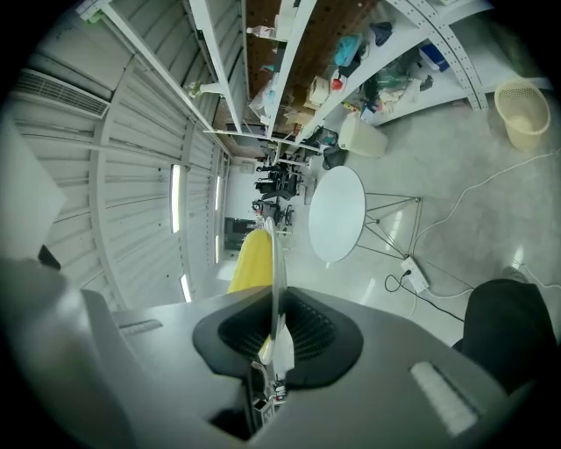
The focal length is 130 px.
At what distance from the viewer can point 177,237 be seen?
256.8cm

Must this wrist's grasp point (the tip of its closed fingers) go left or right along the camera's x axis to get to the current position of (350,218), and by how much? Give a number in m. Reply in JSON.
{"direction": "right", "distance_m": 0.274}

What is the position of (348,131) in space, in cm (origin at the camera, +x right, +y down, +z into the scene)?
(51.8, -72.4, 87.1)

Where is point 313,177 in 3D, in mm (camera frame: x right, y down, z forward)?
(568, -855, 2391)

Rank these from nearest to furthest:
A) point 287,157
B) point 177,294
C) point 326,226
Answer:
point 326,226 → point 177,294 → point 287,157

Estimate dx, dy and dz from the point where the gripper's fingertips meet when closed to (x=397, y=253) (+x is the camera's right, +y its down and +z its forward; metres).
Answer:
(0.840, 0.166, 0.672)

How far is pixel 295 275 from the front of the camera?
280.8 cm

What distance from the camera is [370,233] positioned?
1.065 meters

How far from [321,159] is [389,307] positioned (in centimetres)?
223.9

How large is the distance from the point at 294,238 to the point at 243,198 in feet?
7.951

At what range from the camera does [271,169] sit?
10.960 ft

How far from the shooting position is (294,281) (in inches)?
113.14

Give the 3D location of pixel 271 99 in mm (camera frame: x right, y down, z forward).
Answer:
(-109, -1138, 958)

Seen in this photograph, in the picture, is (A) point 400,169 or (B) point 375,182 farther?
(B) point 375,182

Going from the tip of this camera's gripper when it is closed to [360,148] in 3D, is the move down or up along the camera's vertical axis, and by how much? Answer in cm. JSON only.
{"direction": "up", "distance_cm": 65.1}

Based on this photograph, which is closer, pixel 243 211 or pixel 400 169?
pixel 400 169

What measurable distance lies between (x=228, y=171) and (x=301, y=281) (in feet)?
13.577

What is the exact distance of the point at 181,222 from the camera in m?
2.565

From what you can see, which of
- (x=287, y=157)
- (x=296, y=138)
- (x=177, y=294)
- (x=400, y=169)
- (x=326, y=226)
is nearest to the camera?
(x=326, y=226)

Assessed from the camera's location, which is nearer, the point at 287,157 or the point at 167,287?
the point at 167,287

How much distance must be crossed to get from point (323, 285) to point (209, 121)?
2.697m

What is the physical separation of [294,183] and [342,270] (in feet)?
5.112

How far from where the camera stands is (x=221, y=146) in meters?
3.432

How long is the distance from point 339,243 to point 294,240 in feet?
8.787

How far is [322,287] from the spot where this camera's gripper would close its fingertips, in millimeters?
1934

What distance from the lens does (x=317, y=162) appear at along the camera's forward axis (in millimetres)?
2252

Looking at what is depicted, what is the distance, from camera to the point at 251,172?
171.04 inches
